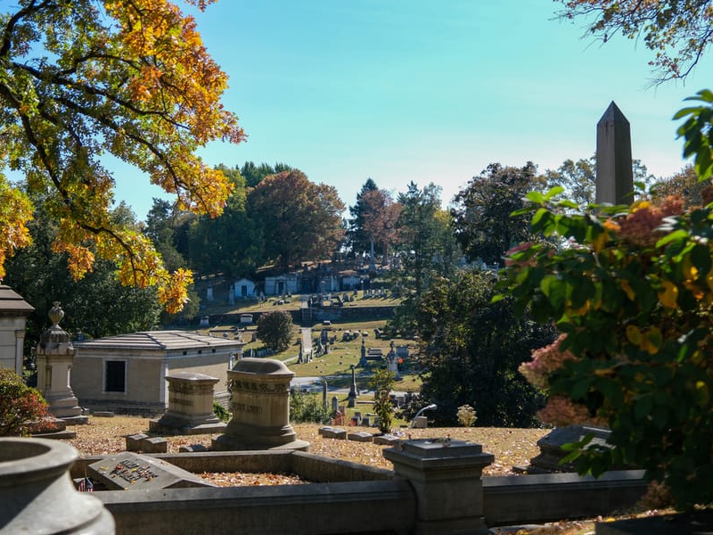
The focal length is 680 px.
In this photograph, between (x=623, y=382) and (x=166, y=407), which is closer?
(x=623, y=382)

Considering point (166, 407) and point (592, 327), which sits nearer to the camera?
point (592, 327)

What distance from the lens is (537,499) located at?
6.64m

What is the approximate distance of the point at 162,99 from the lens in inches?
431

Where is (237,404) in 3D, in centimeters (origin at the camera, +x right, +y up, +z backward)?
(-226, -260, -1296)

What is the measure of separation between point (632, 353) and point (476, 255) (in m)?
35.1

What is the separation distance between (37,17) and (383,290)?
69.0 metres

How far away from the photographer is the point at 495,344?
85.9 feet

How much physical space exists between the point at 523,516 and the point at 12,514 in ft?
16.4

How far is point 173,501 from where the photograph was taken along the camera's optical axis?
548 centimetres

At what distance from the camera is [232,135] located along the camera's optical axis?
11458 mm

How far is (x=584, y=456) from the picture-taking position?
12.4 ft

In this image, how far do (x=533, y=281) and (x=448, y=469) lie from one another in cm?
307

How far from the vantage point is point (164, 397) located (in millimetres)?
28255

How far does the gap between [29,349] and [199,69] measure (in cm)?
2838

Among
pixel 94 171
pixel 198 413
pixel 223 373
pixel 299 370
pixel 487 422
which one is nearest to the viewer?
pixel 94 171

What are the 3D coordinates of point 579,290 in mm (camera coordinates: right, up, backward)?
(1065, -109, -3261)

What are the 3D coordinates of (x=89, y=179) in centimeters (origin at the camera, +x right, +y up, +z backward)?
(-451, 148, -1150)

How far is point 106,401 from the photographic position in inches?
1114

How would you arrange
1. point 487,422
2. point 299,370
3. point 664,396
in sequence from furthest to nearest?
point 299,370, point 487,422, point 664,396

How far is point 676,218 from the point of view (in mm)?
3344

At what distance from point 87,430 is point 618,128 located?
45.7ft

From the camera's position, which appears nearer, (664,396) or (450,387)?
(664,396)
